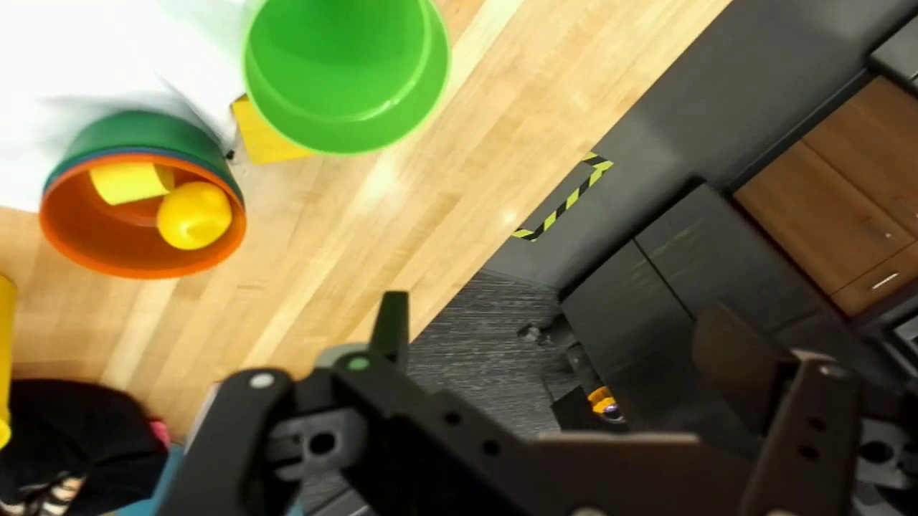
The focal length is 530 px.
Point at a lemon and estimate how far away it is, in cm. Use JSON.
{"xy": [193, 215], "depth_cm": 36.8}
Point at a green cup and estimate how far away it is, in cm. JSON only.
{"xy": [348, 74], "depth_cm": 28.4}
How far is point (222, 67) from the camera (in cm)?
32.3
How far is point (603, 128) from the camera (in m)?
0.53
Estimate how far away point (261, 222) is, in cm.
47.4
